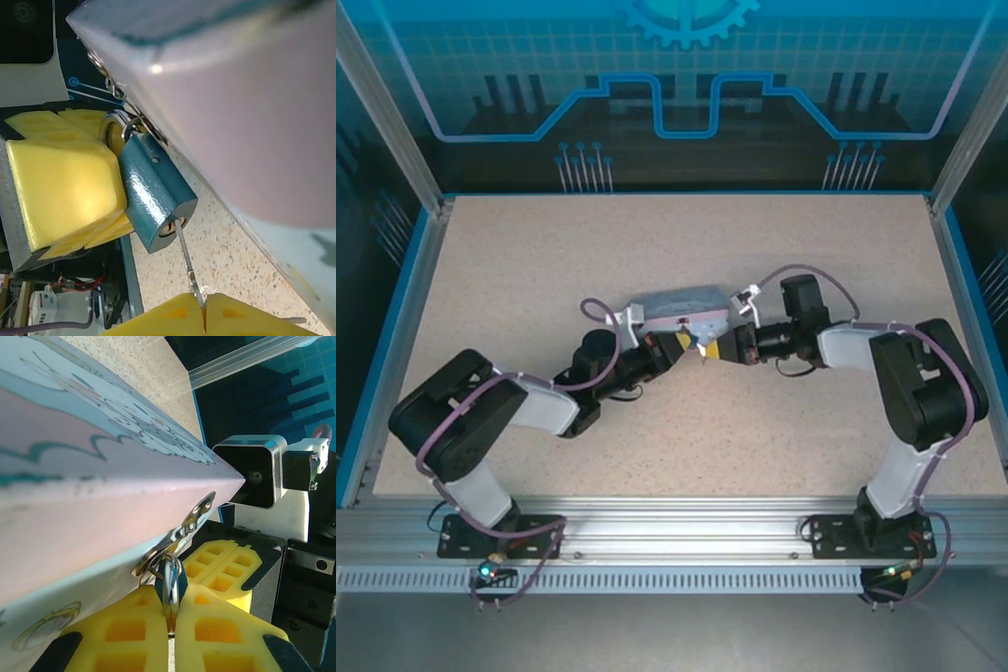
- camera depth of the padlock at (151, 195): 9.9 centimetres
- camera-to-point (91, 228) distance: 11.2 centimetres
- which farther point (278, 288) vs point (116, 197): point (278, 288)
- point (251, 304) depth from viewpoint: 21.7 centimetres
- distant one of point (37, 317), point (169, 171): point (37, 317)
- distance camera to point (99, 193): 10.7 centimetres
